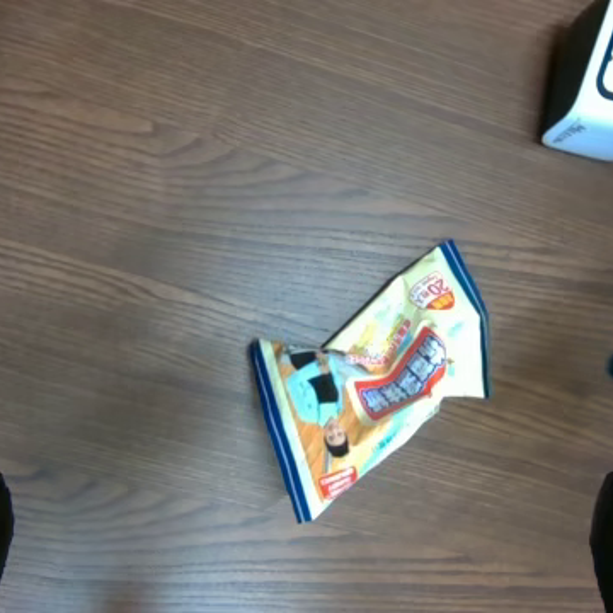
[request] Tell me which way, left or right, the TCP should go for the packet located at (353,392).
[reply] right
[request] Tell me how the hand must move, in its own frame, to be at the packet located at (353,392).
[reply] right: 4.5 cm, then down: 17.1 cm, then forward: 28.0 cm
